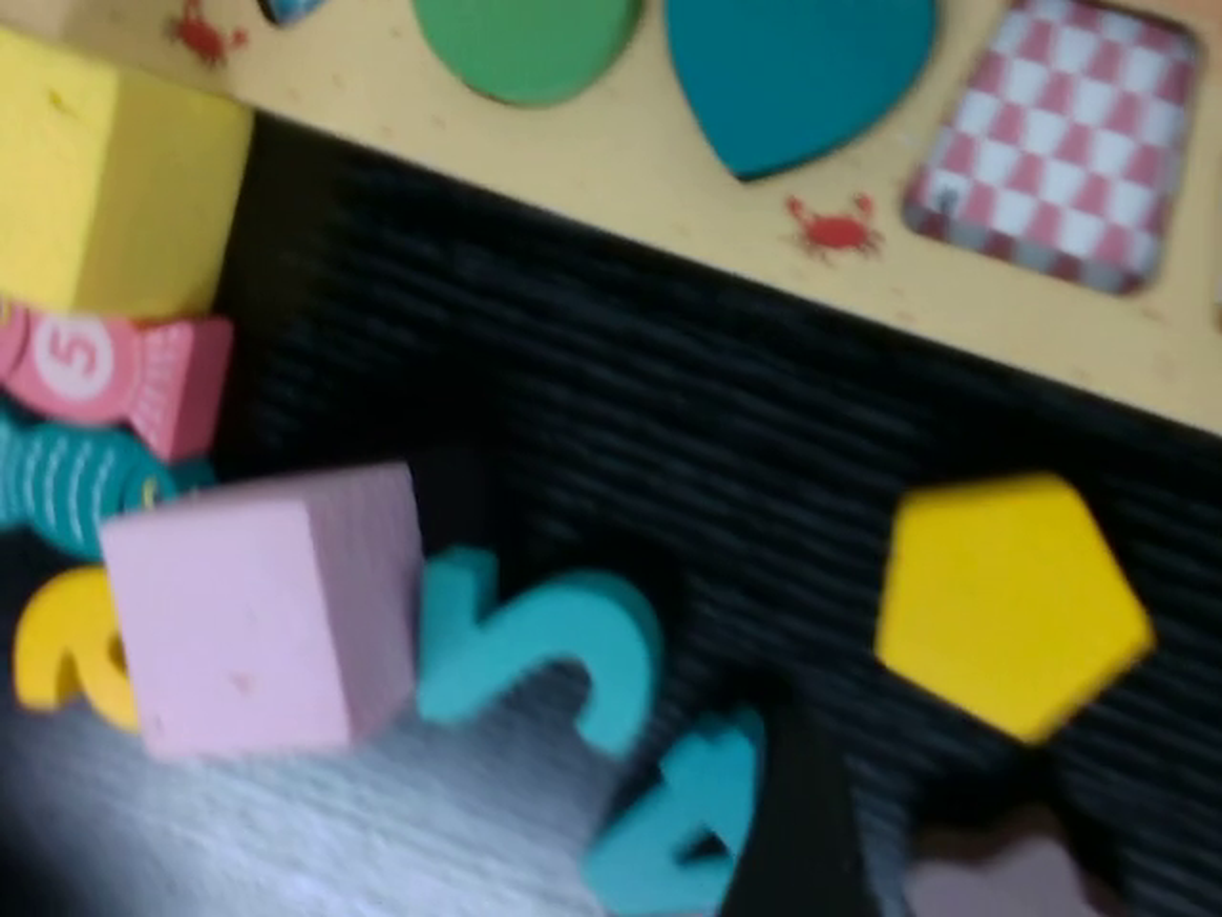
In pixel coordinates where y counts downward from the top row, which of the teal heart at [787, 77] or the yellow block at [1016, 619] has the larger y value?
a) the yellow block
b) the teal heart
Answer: a
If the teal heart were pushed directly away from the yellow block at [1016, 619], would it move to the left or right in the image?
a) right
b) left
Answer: b
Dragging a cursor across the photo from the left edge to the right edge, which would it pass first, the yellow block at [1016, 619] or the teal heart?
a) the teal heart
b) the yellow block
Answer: a
